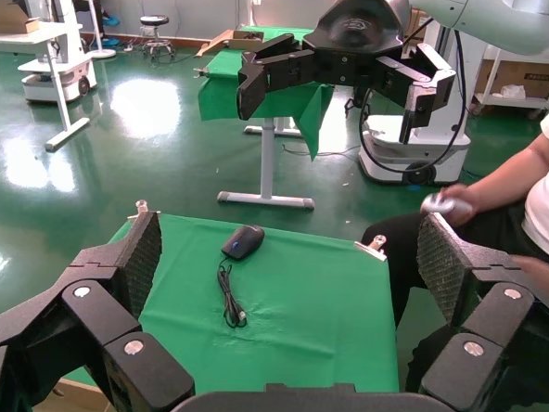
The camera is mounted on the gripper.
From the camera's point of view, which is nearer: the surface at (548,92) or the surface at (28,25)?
The surface at (28,25), it seems.
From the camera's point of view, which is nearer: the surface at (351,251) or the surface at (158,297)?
The surface at (158,297), it seems.
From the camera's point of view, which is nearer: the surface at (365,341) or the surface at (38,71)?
The surface at (365,341), it seems.
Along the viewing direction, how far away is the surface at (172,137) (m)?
3.17 m, roughly.
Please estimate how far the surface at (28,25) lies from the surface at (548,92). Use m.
It's about 4.09 m.
